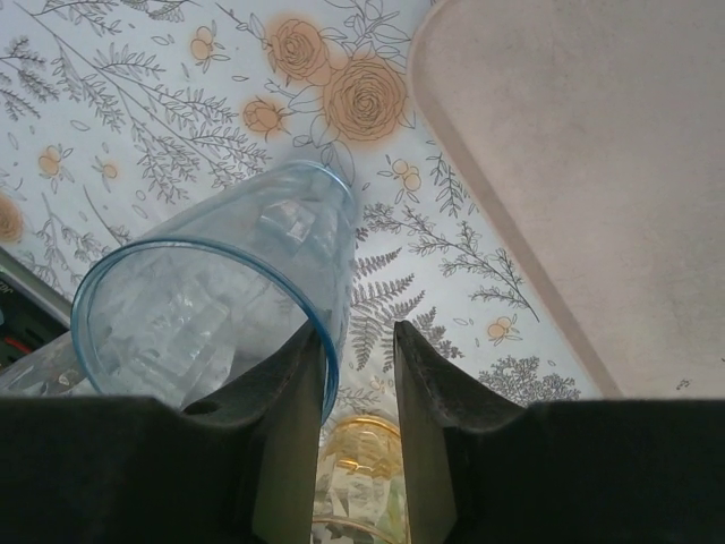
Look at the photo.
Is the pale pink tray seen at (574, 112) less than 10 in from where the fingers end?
yes
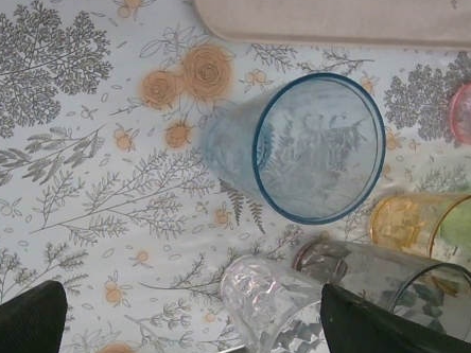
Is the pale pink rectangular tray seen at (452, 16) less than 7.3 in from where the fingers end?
no
